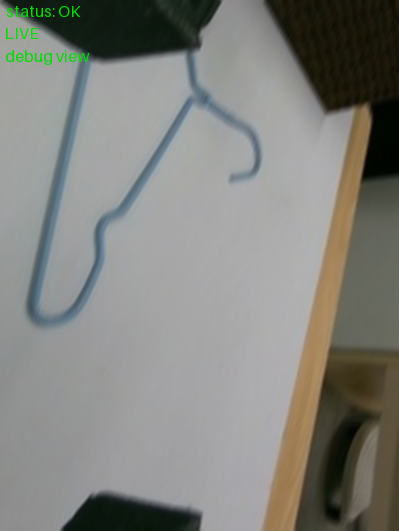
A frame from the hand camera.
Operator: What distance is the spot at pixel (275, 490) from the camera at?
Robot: Around 43.4 cm.
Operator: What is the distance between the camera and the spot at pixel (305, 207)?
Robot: Around 49.3 cm.
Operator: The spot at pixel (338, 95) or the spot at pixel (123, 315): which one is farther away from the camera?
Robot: The spot at pixel (338, 95).
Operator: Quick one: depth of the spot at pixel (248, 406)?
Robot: Around 39.1 cm.
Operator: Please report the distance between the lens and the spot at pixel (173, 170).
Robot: Around 33.6 cm.
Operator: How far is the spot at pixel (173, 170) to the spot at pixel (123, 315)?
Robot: Around 11.4 cm.
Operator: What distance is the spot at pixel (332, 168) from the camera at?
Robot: Around 55.6 cm.
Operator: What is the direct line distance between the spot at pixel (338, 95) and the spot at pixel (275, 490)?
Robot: Around 42.7 cm.
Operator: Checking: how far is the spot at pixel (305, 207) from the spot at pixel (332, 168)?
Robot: Around 9.8 cm.
